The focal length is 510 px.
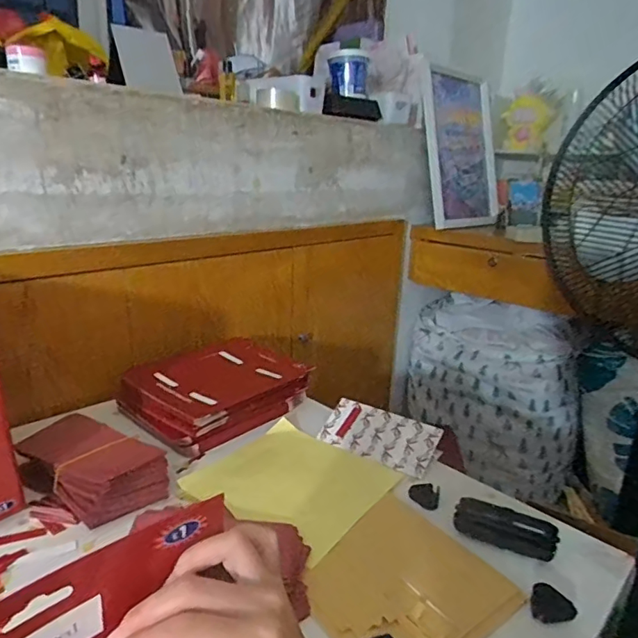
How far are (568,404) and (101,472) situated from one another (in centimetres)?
121.4

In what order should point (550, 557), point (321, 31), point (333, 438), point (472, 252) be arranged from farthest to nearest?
point (321, 31), point (472, 252), point (333, 438), point (550, 557)

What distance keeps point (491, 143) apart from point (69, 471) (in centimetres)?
156.5

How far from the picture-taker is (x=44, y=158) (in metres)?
0.755

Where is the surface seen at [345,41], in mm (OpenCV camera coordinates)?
(95, -989, 1810)

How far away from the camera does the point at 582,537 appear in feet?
1.962

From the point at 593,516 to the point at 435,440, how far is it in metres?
1.008

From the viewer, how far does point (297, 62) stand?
173.6cm

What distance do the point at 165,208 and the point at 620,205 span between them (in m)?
0.772

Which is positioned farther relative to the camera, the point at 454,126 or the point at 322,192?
the point at 454,126

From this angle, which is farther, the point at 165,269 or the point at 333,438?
the point at 165,269

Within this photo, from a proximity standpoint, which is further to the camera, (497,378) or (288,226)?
(497,378)

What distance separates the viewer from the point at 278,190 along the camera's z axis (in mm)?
1097

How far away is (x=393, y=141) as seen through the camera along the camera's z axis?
4.376ft

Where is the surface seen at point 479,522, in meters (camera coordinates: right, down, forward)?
(0.188, 0.237, 0.593)

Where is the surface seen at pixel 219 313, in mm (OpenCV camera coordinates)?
(-204, -12, 1040)

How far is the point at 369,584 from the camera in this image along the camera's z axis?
0.516m

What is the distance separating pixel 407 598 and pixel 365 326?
108.2 cm

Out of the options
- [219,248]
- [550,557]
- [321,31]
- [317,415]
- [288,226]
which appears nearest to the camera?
[550,557]

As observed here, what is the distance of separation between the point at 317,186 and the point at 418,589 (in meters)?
0.908

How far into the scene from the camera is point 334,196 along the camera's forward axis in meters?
1.251

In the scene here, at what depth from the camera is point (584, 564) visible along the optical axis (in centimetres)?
55.5

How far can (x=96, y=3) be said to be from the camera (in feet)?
4.317
